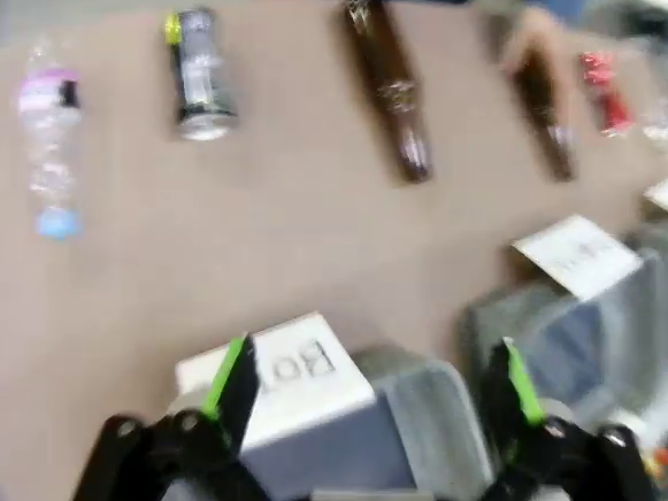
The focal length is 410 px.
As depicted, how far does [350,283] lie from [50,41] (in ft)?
1.298

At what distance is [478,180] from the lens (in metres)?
0.448

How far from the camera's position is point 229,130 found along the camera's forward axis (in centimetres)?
36.9

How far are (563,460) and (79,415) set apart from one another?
1.150ft

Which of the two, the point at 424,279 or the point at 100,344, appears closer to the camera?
the point at 100,344

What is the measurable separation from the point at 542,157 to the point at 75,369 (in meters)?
0.563

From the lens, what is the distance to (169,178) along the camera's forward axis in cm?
34.6

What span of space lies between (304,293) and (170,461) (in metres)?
0.287

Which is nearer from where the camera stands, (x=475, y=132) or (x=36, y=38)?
(x=36, y=38)

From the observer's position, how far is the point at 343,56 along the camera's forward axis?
1.387 feet

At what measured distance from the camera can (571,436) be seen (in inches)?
3.37

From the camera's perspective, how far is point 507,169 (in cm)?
46.2

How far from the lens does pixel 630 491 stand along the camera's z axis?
0.202ft

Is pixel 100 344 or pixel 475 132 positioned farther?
pixel 475 132

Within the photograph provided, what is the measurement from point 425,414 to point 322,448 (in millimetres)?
98

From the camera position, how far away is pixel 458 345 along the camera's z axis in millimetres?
414

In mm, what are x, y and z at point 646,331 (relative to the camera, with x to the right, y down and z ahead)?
(415, 104, 434)

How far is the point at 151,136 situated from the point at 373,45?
0.223 m

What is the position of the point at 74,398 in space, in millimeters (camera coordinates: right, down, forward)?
(-220, 121, 286)

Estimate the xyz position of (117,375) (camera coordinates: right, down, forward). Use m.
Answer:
(-0.181, 0.102, 0.303)

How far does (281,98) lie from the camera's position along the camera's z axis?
394 millimetres
